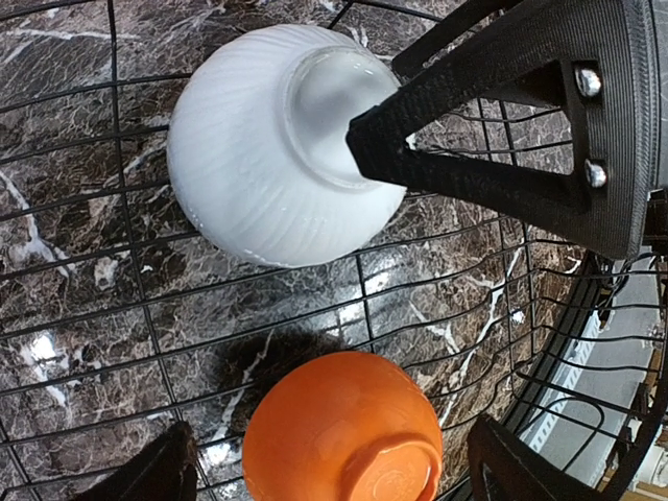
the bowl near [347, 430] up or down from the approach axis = down
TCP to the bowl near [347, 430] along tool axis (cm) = 3.6
